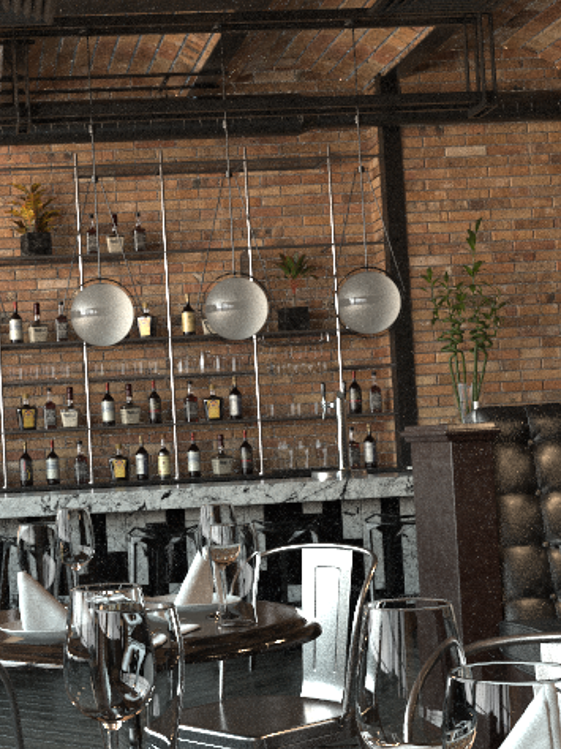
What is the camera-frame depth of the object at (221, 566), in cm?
304.8
